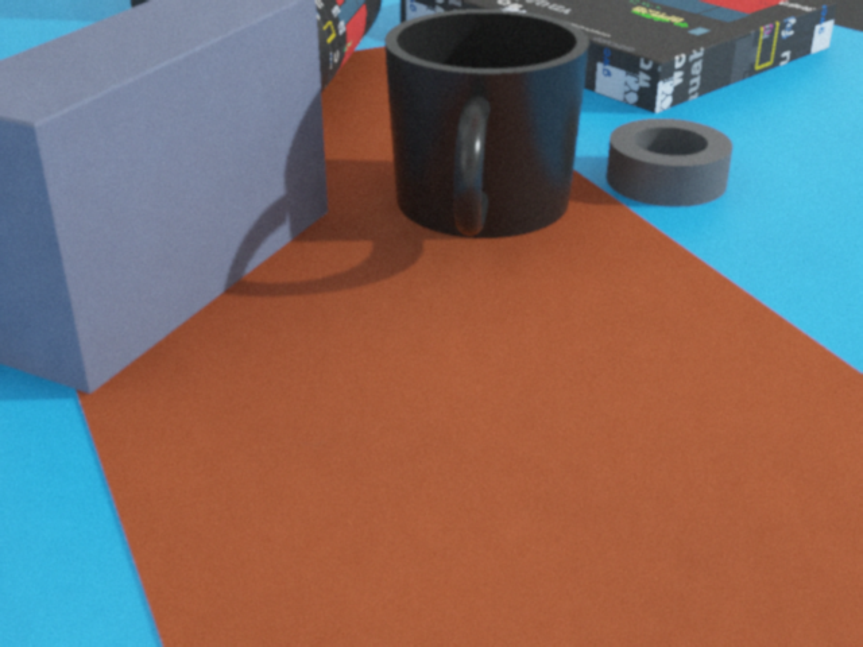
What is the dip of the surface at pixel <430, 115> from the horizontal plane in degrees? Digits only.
88
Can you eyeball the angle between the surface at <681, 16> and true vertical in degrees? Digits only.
90
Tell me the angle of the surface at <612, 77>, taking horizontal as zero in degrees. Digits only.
90
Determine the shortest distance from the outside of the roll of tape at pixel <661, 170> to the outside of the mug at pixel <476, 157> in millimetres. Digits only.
20
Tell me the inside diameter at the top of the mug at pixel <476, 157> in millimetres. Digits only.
71
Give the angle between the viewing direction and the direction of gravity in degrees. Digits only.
58
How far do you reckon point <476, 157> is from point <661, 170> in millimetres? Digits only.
112
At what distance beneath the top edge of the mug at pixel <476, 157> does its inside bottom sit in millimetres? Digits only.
61
